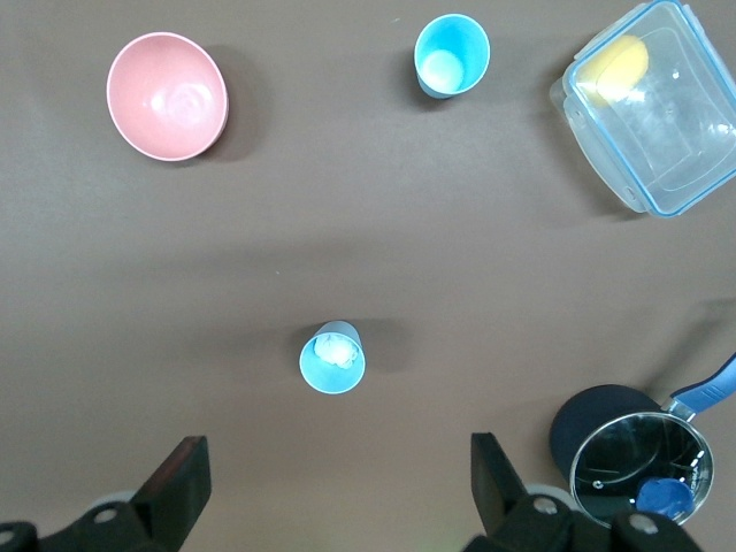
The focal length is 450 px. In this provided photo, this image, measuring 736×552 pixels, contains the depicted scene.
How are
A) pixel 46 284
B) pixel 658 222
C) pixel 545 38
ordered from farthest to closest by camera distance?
pixel 46 284, pixel 658 222, pixel 545 38

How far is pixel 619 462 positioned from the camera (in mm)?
591

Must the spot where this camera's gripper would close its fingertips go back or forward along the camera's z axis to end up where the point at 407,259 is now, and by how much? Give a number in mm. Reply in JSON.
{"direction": "forward", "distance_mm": 405}

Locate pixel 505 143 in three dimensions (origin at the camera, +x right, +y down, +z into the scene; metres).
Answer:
(0.163, -0.163, 0.535)

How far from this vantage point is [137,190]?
0.560 metres

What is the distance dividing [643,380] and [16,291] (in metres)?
0.851

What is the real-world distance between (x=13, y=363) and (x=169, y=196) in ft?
1.099

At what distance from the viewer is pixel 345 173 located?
548 mm

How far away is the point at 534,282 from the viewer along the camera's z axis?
0.570 meters

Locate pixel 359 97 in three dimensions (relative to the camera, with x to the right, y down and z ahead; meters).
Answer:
(-0.013, -0.216, 0.529)

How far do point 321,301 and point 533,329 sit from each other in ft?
0.918

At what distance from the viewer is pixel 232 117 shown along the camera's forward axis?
53.8 cm

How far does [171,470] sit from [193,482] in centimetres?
1.5

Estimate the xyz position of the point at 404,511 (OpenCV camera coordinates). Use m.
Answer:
(0.049, 0.341, 0.647)

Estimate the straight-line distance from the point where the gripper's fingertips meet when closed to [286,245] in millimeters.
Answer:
428

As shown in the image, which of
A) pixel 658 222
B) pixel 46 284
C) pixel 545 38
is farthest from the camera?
pixel 46 284

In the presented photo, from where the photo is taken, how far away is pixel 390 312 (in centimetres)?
58.3

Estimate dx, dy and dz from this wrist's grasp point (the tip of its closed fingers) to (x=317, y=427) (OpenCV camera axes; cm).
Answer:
(-6.3, 14.9, 45.8)

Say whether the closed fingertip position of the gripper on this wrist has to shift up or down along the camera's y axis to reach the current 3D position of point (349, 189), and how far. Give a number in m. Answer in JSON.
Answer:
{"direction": "up", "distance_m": 0.170}

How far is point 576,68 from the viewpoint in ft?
1.495

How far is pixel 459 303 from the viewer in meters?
0.578

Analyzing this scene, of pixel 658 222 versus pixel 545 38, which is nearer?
pixel 545 38

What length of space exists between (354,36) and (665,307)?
516mm

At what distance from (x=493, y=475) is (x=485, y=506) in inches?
0.67

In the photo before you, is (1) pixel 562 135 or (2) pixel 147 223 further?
(2) pixel 147 223

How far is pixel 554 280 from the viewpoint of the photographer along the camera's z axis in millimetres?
569

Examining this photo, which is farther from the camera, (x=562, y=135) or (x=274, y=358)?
(x=274, y=358)
